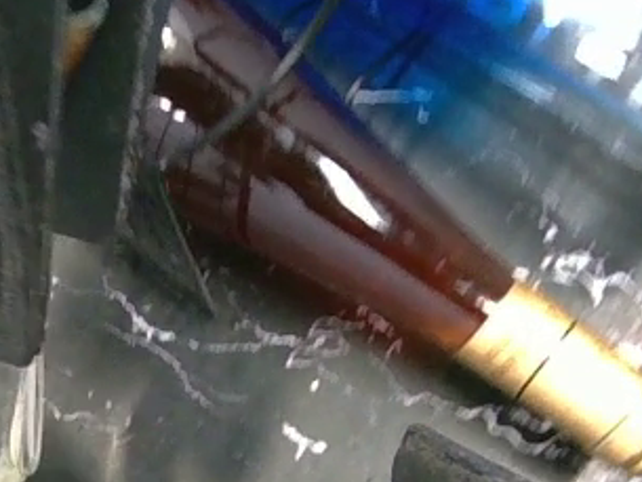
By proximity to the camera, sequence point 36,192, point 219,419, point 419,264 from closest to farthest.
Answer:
point 36,192
point 419,264
point 219,419

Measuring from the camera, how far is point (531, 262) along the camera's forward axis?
1.099 ft

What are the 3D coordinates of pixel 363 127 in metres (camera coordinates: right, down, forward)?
(0.011, -0.034, 0.292)

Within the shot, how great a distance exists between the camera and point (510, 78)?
0.332 m

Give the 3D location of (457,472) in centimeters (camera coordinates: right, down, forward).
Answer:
(1.8, 3.1, 12.5)

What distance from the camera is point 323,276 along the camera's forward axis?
0.290 m

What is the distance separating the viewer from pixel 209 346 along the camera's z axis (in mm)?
320

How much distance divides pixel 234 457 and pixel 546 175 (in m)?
0.147

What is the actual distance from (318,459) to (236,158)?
0.106 meters

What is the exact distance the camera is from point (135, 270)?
1.072 feet

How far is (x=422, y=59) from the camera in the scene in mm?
356

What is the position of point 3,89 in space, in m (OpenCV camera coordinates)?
(-0.037, -0.018, 0.103)

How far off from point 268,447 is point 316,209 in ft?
0.284

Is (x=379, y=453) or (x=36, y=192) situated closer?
(x=36, y=192)

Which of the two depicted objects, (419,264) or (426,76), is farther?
(426,76)

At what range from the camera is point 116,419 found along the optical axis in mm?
310

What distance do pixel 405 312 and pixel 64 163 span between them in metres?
0.144

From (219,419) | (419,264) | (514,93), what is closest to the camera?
(419,264)

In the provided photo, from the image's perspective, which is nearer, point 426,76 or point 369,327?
point 369,327

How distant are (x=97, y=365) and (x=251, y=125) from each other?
0.104 m

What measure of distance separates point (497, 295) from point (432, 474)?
5.77 inches

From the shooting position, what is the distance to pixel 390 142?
0.346 m

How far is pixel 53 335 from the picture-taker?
0.318 metres
